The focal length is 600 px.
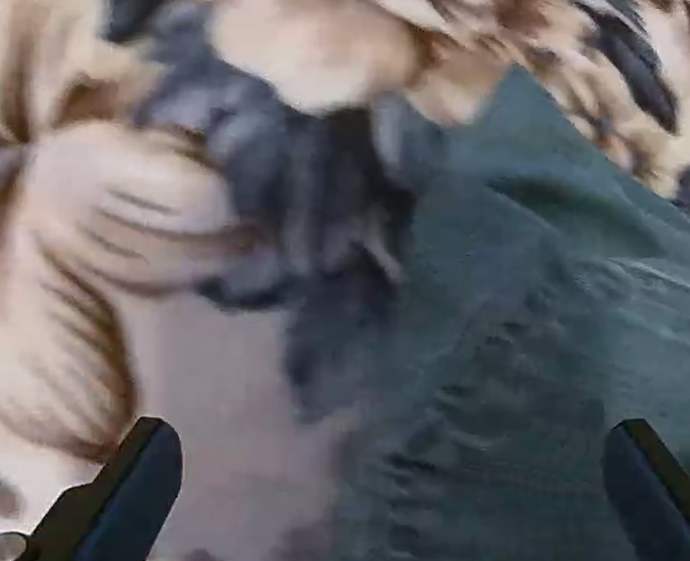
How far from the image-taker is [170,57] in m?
0.174

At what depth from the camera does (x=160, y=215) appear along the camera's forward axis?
168mm

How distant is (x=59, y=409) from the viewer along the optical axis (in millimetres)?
155

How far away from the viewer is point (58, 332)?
157mm

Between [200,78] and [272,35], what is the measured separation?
0.028 m

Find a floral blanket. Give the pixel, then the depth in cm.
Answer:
(91, 6), 17.0 cm

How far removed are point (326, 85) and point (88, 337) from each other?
0.349 ft

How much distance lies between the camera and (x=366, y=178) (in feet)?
0.604

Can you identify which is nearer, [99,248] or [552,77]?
[99,248]

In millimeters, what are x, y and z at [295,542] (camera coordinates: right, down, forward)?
(-15, 78, 166)

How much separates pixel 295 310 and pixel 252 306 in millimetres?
13

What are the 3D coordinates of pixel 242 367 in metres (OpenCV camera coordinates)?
(-0.029, 0.025, 0.168)

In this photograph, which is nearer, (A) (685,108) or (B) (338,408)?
(B) (338,408)

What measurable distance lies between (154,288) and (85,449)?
2.00 inches

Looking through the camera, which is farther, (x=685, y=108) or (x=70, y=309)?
(x=685, y=108)

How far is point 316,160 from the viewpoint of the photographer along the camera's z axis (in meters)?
0.181

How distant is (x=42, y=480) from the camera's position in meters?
0.151

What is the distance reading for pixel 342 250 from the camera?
18.0 cm
